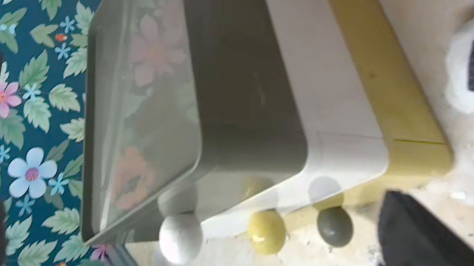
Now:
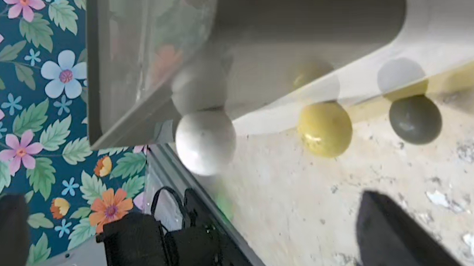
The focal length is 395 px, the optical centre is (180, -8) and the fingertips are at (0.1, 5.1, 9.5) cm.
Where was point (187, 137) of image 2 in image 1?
[169, 233]
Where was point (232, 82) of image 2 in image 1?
[201, 192]
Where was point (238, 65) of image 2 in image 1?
[206, 179]
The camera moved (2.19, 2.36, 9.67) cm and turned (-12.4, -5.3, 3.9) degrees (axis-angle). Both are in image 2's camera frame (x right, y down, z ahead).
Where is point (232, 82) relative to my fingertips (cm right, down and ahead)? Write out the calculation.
Same point in image 1: (201, 192)
Lens distortion: small, but non-square pixels can throw off triangulation
Depth by eye ≈ 15.0 cm
Right of the camera ≈ 2.0 cm
Down from the camera ≈ 3.2 cm
Offset = (right, down, depth) - fingertips = (2.0, 3.2, 15.0) - (0.1, 5.1, 9.5) = (1.9, -1.9, 5.5) cm
Would closing now pinch that exact spot? no
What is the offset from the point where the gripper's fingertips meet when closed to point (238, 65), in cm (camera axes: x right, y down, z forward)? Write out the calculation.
Same point in image 1: (206, 179)
Lens distortion: small, but non-square pixels can throw off triangulation
Depth by eye ≈ 13.1 cm
Right of the camera = (x - centre x) × depth / focal length = (238 - 180) × 13.1 / 395 = 1.9 cm
Down from the camera = (y - centre y) × depth / focal length = (65 - (-8)) × 13.1 / 395 = 2.4 cm
Offset = (right, down, depth) - fingertips = (1.9, 2.4, 13.1) - (0.1, 5.1, 9.5) = (1.8, -2.7, 3.6) cm
Would closing now pinch that exact spot? no
